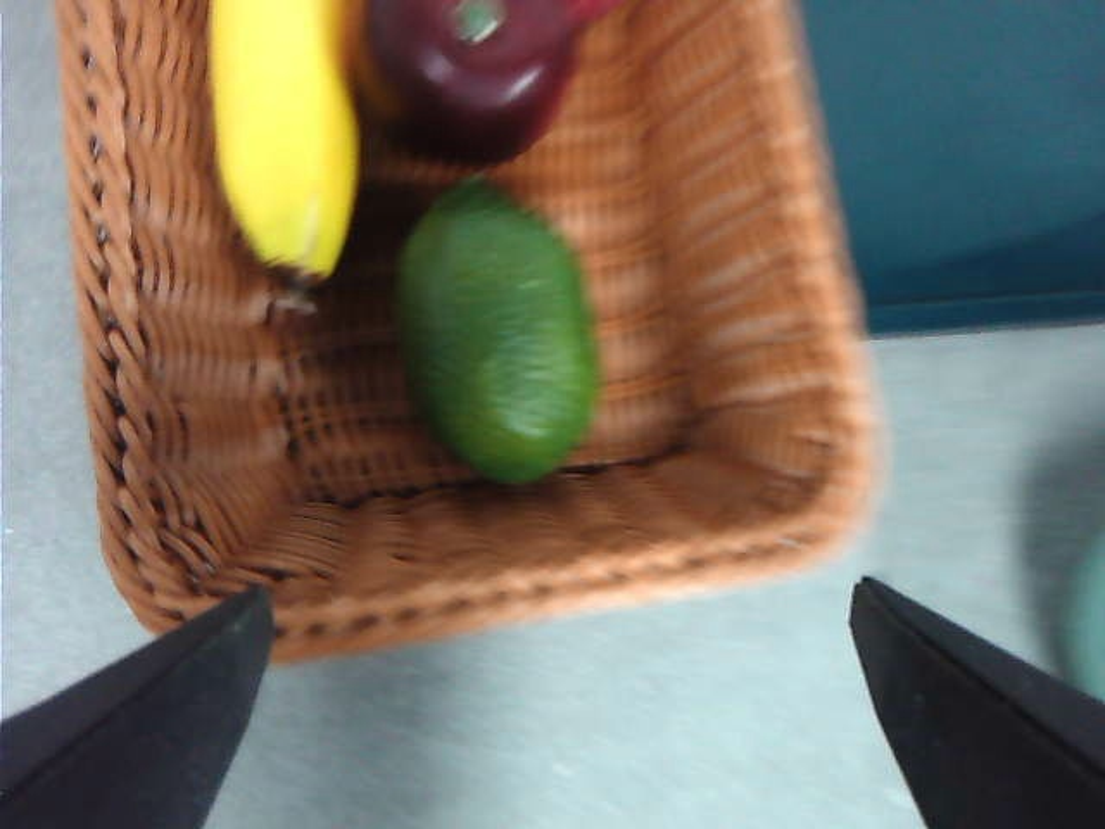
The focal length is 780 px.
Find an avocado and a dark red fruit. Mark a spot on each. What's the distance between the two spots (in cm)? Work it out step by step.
Avocado: at (499, 334), depth ≈ 20.4 cm
Dark red fruit: at (472, 71), depth ≈ 20.6 cm
Difference in the image plane ≈ 6.9 cm
Depth difference = 20.6 − 20.4 = 0.2 cm
Straight-line distance = √(difference in the image plane² + depth difference²) = √(6.9² + 0.2²) = 6.9 cm
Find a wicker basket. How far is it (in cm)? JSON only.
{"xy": [741, 486], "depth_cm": 22.9}
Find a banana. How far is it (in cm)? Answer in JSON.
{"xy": [282, 126], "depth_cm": 20.9}
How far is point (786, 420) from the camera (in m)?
0.228
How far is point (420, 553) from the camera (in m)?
0.204
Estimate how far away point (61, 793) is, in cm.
7.8
